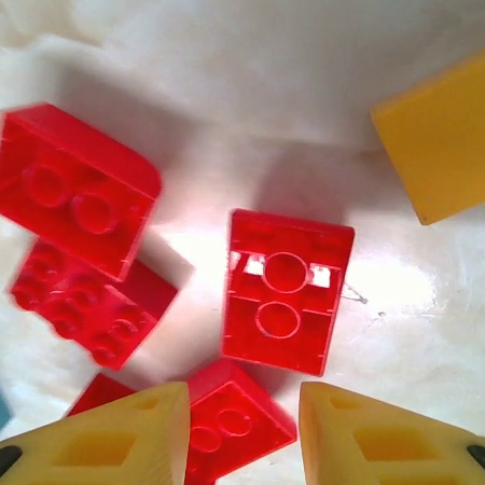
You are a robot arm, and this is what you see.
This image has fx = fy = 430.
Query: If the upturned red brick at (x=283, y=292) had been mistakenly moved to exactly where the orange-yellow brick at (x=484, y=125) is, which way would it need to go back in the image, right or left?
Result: Left.
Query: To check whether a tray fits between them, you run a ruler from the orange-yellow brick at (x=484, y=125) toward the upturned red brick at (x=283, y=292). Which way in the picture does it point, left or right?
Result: Left.
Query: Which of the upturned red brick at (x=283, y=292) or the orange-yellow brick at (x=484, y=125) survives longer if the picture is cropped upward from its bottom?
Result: The orange-yellow brick.
